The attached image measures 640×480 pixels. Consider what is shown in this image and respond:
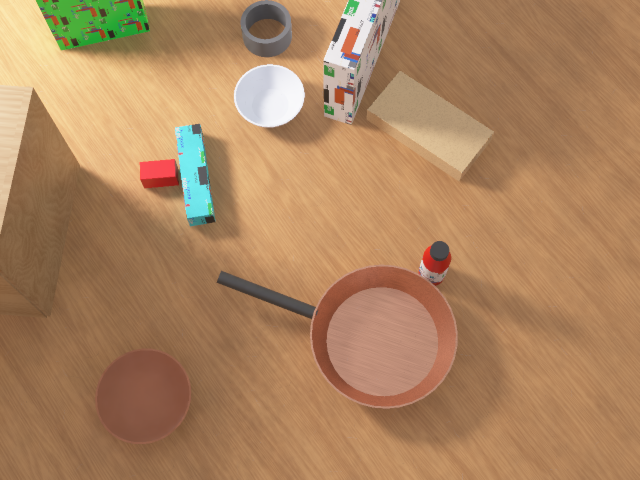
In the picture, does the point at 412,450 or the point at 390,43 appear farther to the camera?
the point at 390,43

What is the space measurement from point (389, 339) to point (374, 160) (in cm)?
33.1

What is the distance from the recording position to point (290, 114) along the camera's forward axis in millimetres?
1658

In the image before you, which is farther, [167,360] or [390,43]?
[390,43]

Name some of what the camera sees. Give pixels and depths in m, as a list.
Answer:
- box (429, 125): 1.620 m
- bottle (435, 262): 1.465 m

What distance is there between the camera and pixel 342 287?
5.010ft

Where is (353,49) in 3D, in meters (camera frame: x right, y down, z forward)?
(0.055, -0.312, 1.496)

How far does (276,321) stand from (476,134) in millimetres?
483

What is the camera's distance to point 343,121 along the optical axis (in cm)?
166.2

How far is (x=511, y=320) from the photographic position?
1.54m

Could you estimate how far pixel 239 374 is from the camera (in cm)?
150.7

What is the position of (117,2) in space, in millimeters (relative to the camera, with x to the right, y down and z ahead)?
(-362, -425, 1632)

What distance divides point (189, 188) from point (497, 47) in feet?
2.10

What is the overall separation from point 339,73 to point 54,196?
515 mm

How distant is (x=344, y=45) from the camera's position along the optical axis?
1498mm

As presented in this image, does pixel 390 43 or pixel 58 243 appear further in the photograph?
pixel 390 43

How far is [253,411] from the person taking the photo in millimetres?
1486

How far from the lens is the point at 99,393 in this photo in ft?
4.79
